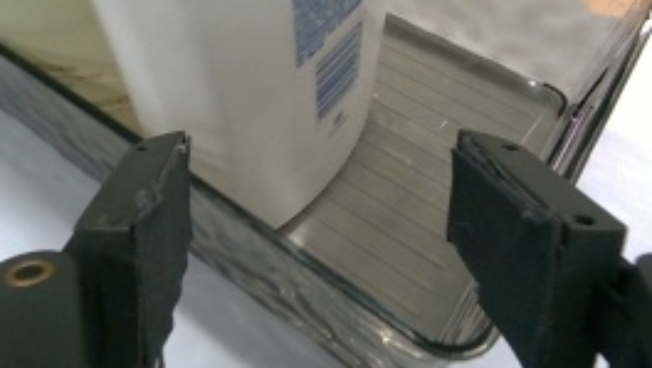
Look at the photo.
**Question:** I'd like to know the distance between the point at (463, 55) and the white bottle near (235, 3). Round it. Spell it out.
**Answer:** Seven inches.

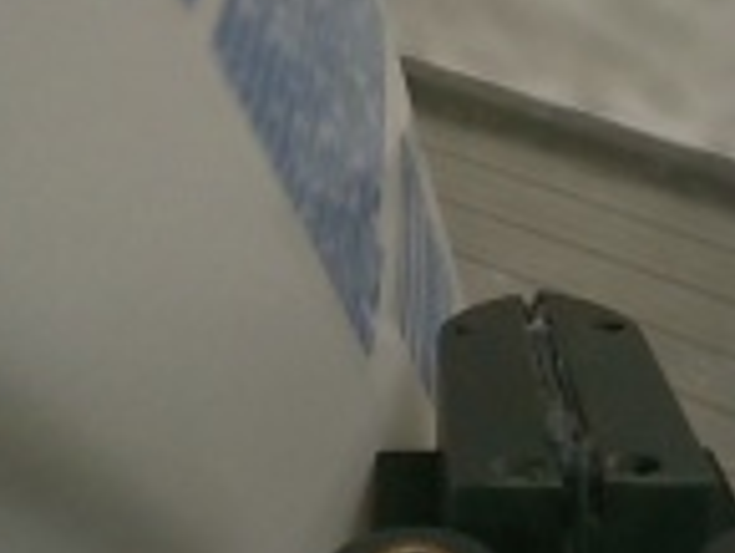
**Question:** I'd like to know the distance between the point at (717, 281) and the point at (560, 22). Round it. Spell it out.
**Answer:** Two inches.

